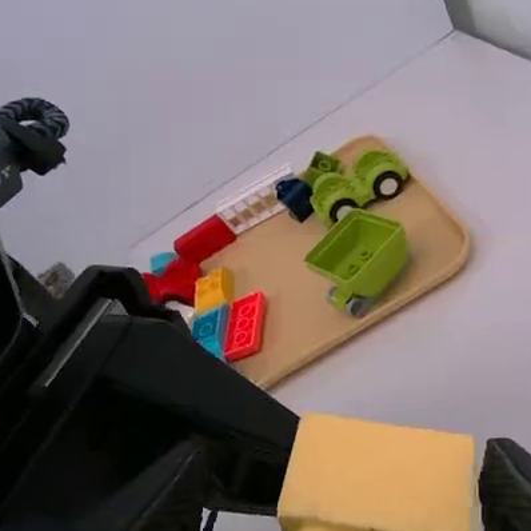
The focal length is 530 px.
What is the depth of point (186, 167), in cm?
70.2
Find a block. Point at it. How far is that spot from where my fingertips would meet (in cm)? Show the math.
Where the fingertips would meet: pixel (347, 470), depth: about 9.5 cm
Block: pixel (378, 479), depth: about 8.9 cm
Ahead = object depth - fingertip depth = 8.9 - 9.5 = -0.6 cm
Right of the fingertips: about 0.5 cm
Down from the fingertips: about -0.1 cm
Total distance = sqrt(ahead^2 + right^2 + down^2) = sqrt((-0.6)^2 + 0.5^2 + (-0.1)^2) = 0.8 cm
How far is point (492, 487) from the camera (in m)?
0.09
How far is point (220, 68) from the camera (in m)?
0.64
